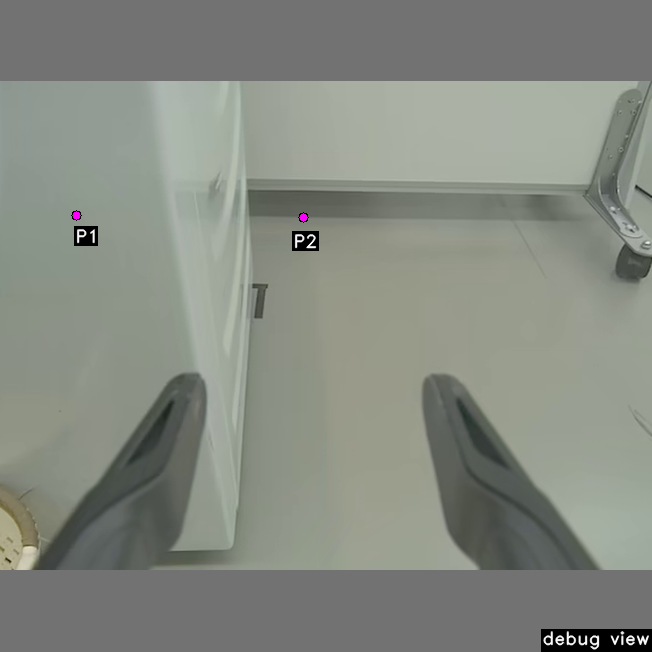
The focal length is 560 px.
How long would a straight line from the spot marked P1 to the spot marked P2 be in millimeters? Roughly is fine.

683

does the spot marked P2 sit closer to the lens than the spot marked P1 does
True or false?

False.

